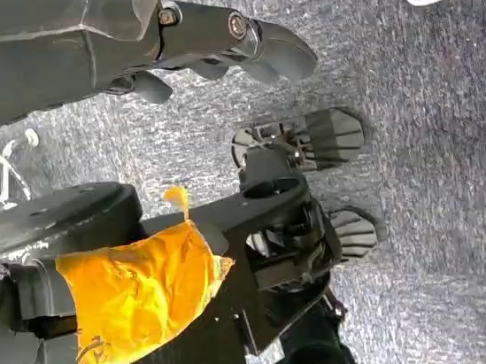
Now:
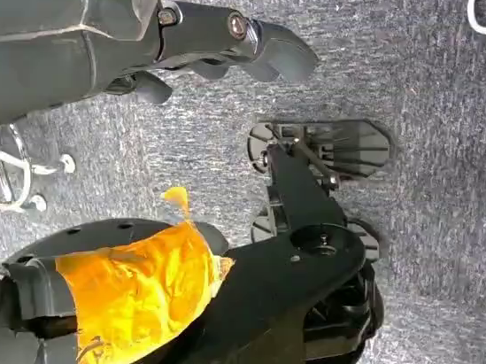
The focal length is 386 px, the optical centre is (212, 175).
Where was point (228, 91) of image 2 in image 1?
[207, 107]
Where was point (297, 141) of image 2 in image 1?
[274, 138]
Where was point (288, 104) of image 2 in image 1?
[262, 108]
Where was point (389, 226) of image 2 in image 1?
[381, 207]
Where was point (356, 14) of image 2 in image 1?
[306, 13]
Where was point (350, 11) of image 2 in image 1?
[300, 12]
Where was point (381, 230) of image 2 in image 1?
[375, 213]
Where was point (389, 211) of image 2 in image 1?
[378, 192]
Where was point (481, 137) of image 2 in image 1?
[445, 102]
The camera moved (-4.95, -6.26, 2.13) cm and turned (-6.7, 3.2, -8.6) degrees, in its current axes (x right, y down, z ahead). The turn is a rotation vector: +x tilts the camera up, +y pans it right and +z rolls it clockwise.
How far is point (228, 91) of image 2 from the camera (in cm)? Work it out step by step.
Match in image 1: (207, 107)
Lens distortion: small
Without the rotation = (207, 107) rotated by (6.7, -3.2, 8.6) degrees = (199, 58)
Parallax in y = 58 - 91 = -33 px
Pixels from centre = 58 - 175 = -117 px
Depth = (focal length · move down - pixels from centre · move ahead) / parallax = (386 · (-6.26) - (-117) · 2.13) / (-33) = (-2416.36 - (-249.21)) / (-33) = -2167.15 / (-33) = 65.7 cm
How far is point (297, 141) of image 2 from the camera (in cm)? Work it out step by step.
Match in image 1: (274, 138)
Lens distortion: small
Without the rotation = (274, 138) rotated by (6.7, -3.2, 8.6) degrees = (261, 101)
Parallax in y = 101 - 141 = -40 px
Pixels from centre = 101 - 175 = -74 px
Depth = (focal length · move down - pixels from centre · move ahead) / parallax = (386 · (-6.26) - (-74) · 2.13) / (-40) = (-2416.36 - (-157.62)) / (-40) = -2258.74 / (-40) = 56.5 cm
